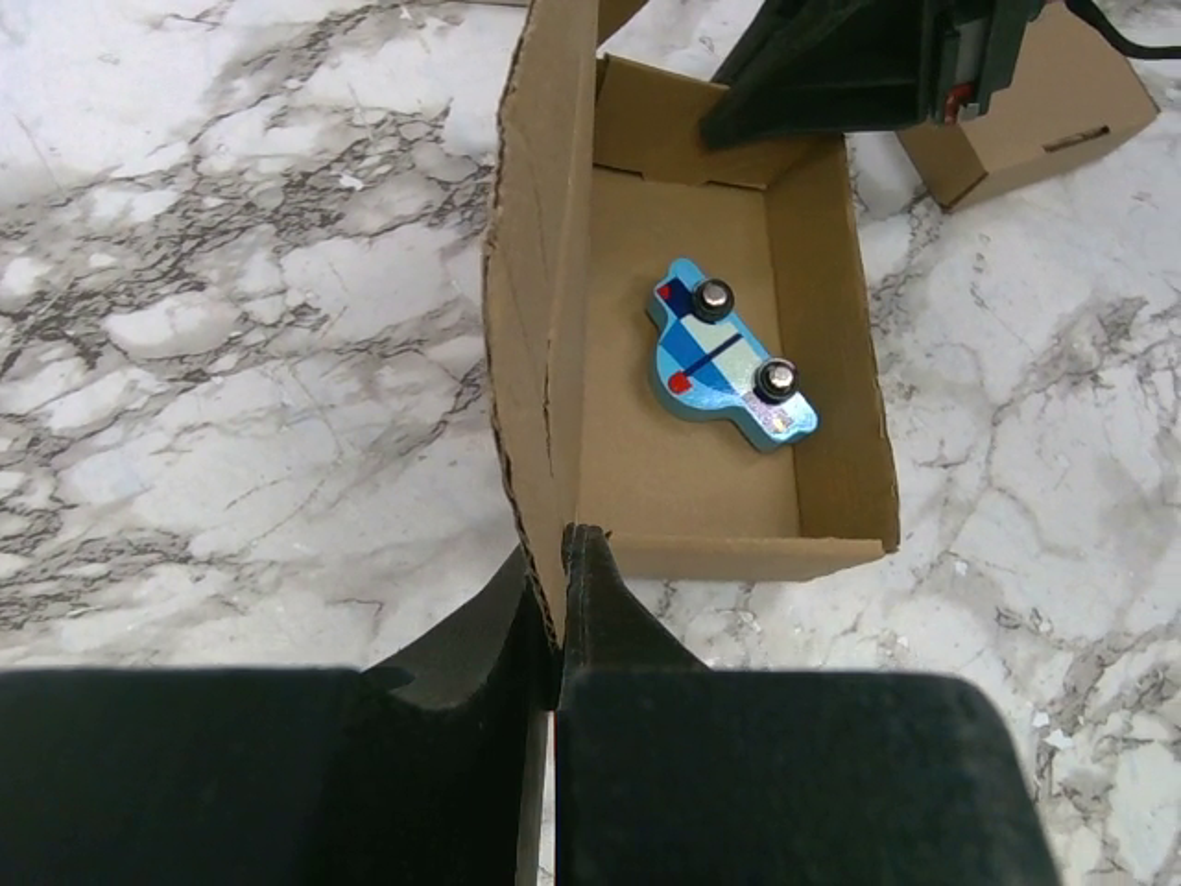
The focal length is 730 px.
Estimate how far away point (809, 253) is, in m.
0.285
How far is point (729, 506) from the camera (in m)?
0.270
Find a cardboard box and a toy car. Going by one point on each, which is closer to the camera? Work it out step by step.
Cardboard box: at (1076, 102), depth: about 35.1 cm
Toy car: at (711, 368), depth: about 26.5 cm
Compare the depths: 26.5 < 35.1
Answer: toy car
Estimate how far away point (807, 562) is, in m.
0.231
